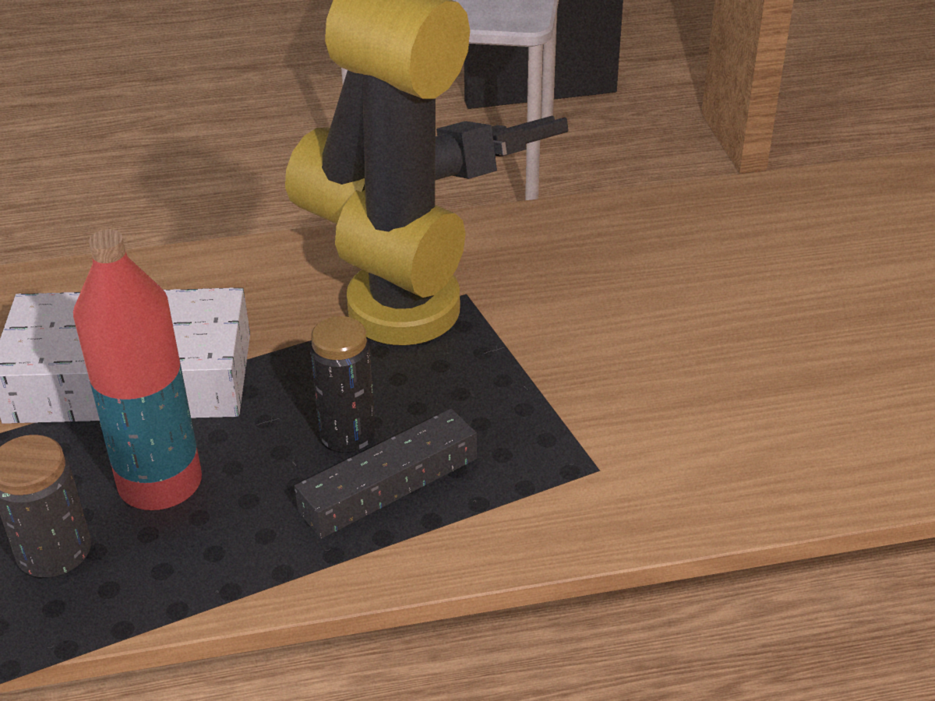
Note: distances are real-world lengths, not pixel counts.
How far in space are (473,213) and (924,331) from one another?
584mm

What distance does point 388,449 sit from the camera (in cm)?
141.3

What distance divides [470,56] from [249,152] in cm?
56.5

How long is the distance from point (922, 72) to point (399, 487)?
251.7 centimetres

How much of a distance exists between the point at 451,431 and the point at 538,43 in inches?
55.97

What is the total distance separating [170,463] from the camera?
1.373 meters

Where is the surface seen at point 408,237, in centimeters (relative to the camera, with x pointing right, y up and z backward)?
(-6.5, 12.4, -151.3)

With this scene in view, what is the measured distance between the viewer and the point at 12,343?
1.498 meters

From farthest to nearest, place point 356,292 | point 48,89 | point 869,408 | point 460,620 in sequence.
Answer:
1. point 48,89
2. point 460,620
3. point 356,292
4. point 869,408

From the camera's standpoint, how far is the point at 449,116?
330.6 cm

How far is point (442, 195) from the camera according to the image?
10.010ft

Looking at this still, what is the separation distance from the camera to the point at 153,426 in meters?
1.334

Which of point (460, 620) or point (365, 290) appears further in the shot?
point (460, 620)

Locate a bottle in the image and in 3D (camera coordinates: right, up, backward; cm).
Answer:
(136,378), at (-31.1, -2.7, -129.1)

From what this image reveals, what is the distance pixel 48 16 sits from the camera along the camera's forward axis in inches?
146.30

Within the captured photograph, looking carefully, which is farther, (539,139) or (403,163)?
(539,139)

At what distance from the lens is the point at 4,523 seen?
130.2 cm

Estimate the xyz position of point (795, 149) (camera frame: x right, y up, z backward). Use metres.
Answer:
(0.761, 0.468, -3.182)
